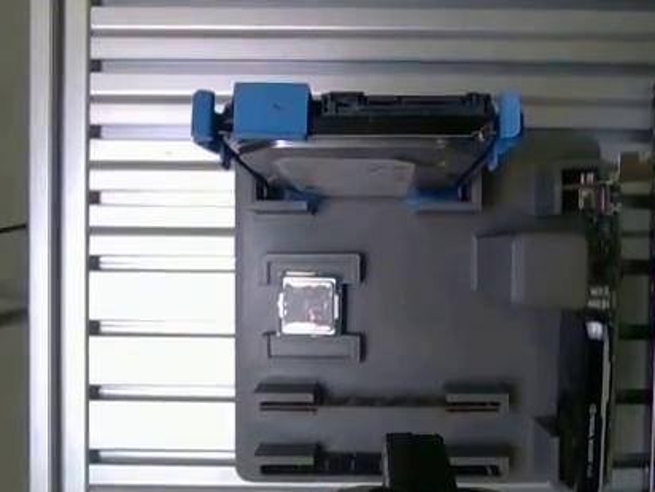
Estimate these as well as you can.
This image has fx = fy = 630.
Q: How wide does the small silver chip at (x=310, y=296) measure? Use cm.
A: 3.5 centimetres
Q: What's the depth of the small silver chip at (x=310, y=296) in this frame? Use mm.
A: 360 millimetres
